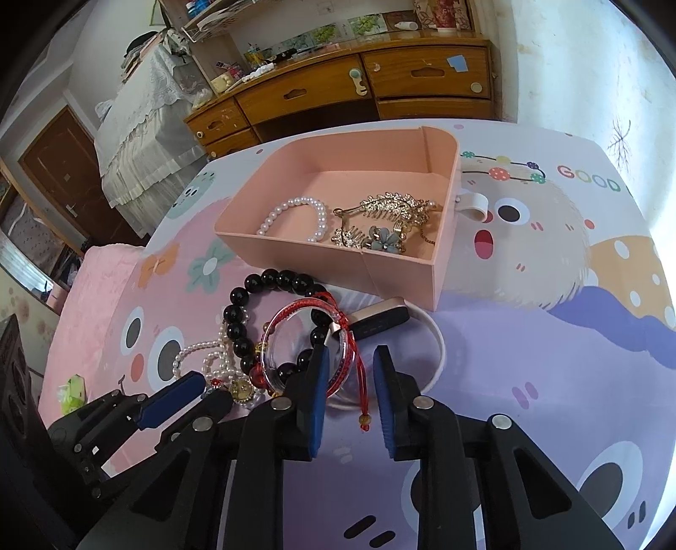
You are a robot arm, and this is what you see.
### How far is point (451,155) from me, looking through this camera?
approximately 17 centimeters

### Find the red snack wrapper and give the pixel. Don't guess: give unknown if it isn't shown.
unknown

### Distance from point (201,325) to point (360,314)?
approximately 16 centimeters

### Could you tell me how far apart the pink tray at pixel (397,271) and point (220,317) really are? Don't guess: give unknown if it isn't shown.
approximately 16 centimeters

